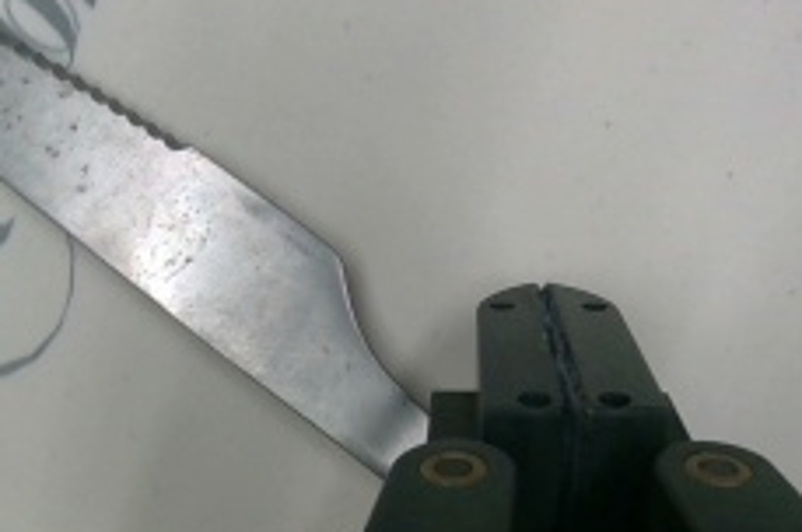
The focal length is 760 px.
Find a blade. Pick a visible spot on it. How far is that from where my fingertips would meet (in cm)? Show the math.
Where the fingertips would meet: at (556, 425), depth ≈ 11.2 cm
Blade: at (222, 257), depth ≈ 10.6 cm
Ahead = object depth − fingertip depth = 10.6 − 11.2 = -0.6 cm
Right of the fingertips ≈ -4.7 cm
Down from the fingertips ≈ -2.4 cm
Total distance = √(ahead² + right² + down²) = √((-0.6)² + (-4.7)² + (-2.4)²) = 5.3 cm
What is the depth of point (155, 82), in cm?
10.5
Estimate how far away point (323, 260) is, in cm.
10.7
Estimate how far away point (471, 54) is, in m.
0.106
